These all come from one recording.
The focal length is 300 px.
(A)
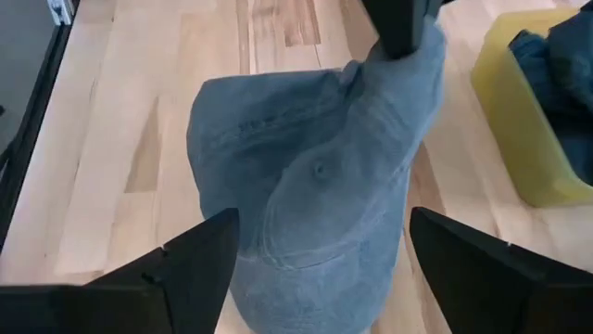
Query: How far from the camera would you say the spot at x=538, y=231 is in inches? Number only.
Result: 10.6
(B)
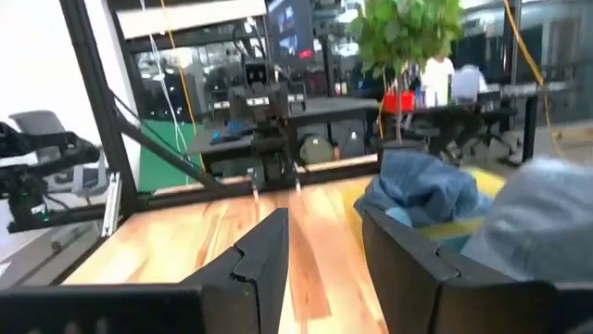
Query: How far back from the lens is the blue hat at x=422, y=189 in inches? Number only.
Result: 14.7
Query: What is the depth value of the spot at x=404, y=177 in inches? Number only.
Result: 18.7
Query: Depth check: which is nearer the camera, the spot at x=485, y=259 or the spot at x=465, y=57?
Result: spot at x=485, y=259
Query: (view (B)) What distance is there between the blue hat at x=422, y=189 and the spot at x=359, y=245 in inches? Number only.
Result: 6.0
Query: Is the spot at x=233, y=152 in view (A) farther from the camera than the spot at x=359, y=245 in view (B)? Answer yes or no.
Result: no
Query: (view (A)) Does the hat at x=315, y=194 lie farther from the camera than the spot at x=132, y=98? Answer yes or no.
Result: no
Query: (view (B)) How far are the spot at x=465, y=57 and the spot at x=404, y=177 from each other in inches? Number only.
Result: 151.1
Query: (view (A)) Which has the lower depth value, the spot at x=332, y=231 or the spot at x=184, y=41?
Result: spot at x=332, y=231
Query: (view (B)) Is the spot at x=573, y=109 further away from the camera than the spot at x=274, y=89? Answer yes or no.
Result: yes
